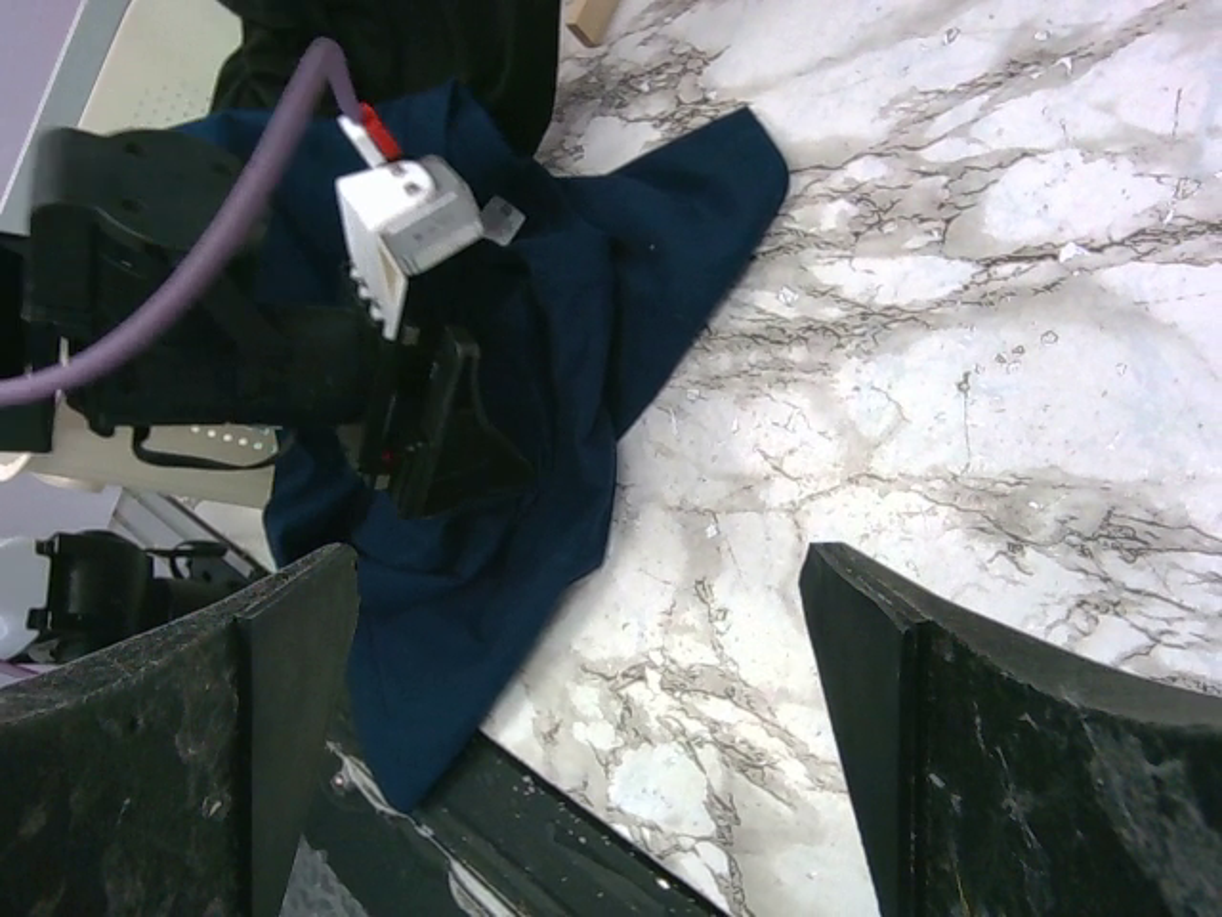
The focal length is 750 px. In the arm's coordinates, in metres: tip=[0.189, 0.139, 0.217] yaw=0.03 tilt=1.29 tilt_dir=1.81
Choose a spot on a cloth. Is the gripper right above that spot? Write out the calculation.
Cloth: pixel (583, 314)
Going straight down, the gripper lands at: (887, 638)
Error right in the image ~ -0.120 m
Error up in the image ~ 0.170 m
Image right, in the arm's axes = (cos(yaw), sin(yaw)) = (cos(0.03), sin(0.03)) = (1.000, 0.030)
Image up, in the arm's axes = (-sin(yaw), cos(yaw)) = (-0.030, 1.000)
Move = error right * image right + error up * image up = -0.120 * (1.000, 0.030) + 0.170 * (-0.030, 1.000) = (-0.125, 0.166) m
Target = tip + move = (0.189, 0.139) + (-0.125, 0.166) = (0.064, 0.305) m
Length of the move = sqrt((-0.125)**2 + 0.166**2) = 0.208 m
Lined up (within 0.02 m)? 0.208 >= 0.02, so no
